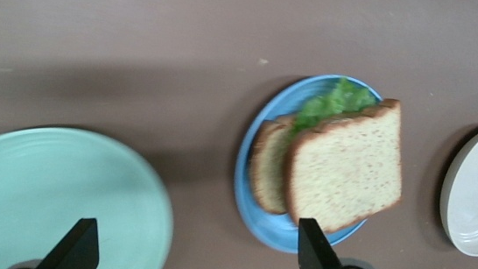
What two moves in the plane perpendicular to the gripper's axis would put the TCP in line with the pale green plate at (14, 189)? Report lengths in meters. left by 0.157 meters and down by 0.023 meters
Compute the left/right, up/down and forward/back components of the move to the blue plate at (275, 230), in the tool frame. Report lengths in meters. right by 0.069 meters, down by 0.100 meters and forward by 0.192 meters
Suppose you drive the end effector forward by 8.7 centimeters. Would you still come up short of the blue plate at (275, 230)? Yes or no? yes
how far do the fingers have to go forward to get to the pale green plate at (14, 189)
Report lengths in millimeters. 107 millimeters
